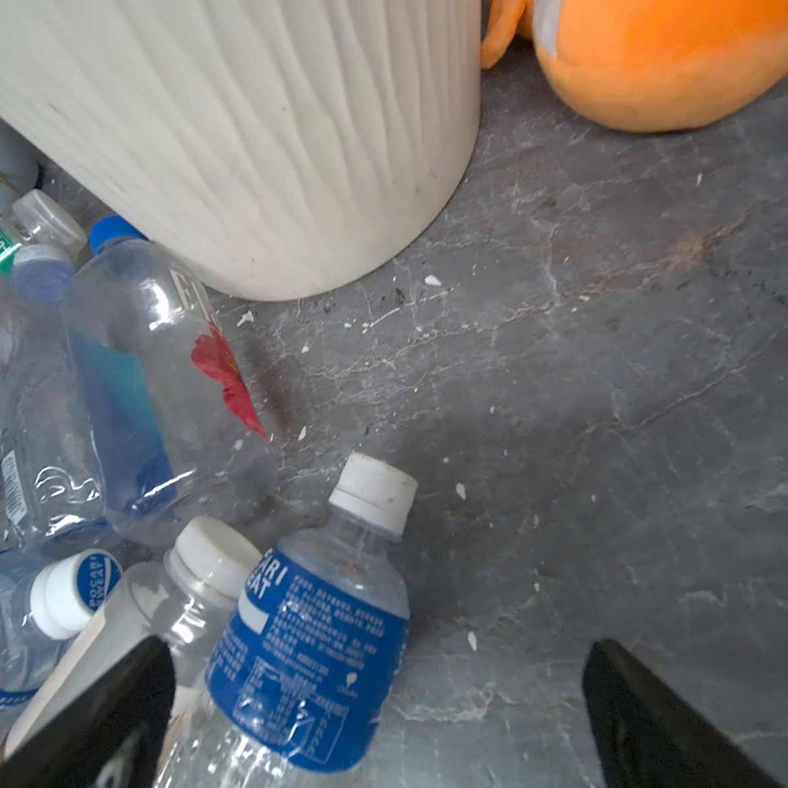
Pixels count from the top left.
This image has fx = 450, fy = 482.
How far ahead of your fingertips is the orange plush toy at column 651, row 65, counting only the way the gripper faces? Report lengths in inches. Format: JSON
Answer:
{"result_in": 5.6}
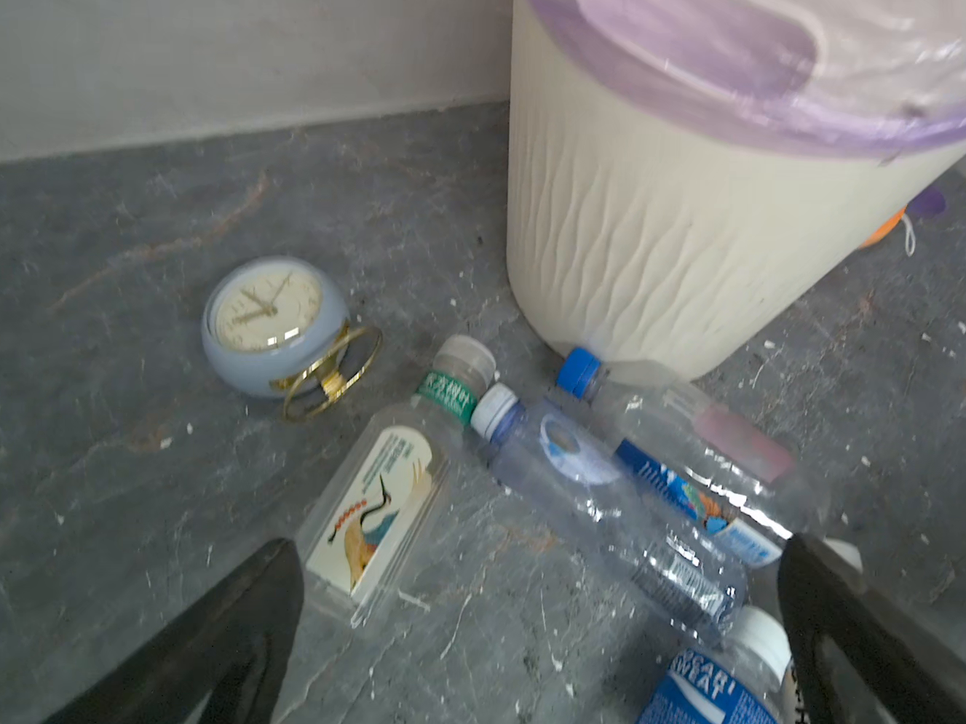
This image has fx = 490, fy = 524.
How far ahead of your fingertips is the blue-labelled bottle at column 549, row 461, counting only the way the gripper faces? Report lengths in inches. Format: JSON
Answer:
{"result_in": 6.1}
